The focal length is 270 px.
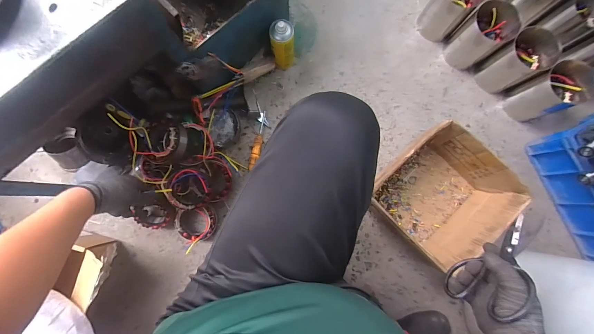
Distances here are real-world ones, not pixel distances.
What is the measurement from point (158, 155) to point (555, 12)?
1.143m

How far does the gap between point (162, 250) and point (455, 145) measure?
2.865ft

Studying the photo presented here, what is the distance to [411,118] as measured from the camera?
82.6 centimetres

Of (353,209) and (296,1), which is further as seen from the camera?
(296,1)

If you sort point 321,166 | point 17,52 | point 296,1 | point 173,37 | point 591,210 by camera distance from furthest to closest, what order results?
point 296,1 → point 591,210 → point 173,37 → point 17,52 → point 321,166

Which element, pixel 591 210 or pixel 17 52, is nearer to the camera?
pixel 17 52

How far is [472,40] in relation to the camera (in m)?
0.737

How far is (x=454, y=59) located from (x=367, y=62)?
268mm

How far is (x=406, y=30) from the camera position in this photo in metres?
0.849

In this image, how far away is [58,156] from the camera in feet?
2.259

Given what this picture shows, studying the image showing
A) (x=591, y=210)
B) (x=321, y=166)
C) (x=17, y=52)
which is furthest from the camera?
(x=591, y=210)

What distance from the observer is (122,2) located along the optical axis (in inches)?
15.83

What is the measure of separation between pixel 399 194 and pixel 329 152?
1.762ft

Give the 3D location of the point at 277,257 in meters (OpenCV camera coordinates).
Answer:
(-0.026, 0.119, 0.353)

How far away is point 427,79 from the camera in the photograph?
2.764ft

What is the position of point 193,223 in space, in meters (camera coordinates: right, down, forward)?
(-0.297, 0.162, 0.771)

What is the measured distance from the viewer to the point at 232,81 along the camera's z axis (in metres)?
0.756

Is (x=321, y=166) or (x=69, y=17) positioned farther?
(x=69, y=17)

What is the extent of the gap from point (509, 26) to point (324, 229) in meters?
0.805

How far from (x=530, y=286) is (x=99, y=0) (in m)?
0.742

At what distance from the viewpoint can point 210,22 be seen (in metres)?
0.596

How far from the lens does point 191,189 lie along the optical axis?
756mm

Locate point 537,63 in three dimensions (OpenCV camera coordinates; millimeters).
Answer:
(657, -284, 736)
